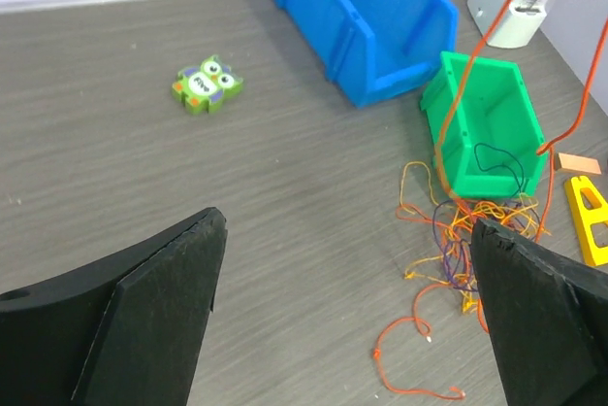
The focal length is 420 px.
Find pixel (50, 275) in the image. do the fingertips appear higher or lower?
Higher
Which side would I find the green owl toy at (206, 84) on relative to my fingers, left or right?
Left
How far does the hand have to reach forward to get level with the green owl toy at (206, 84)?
Approximately 11.8 inches
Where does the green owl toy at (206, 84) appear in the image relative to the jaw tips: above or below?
Above
